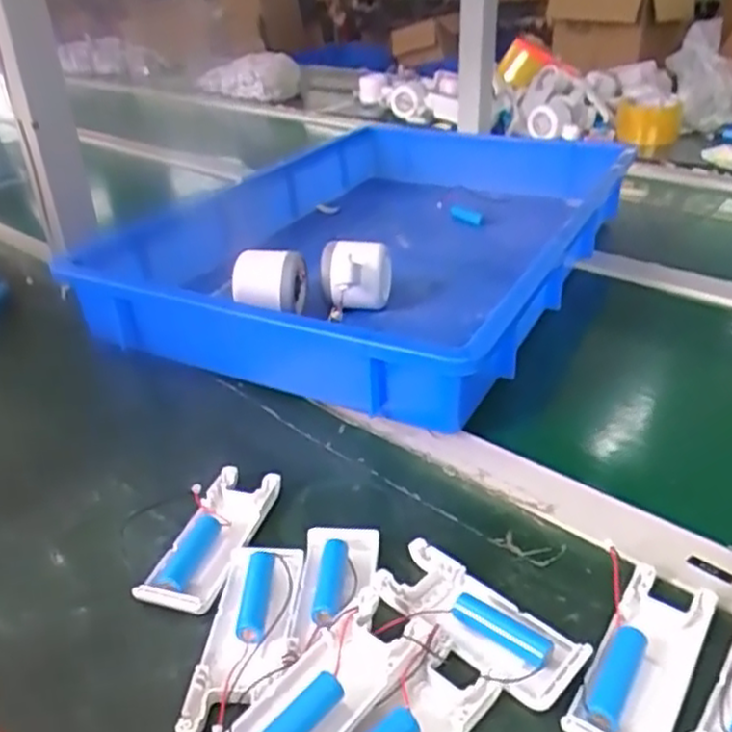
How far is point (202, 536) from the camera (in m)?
0.396
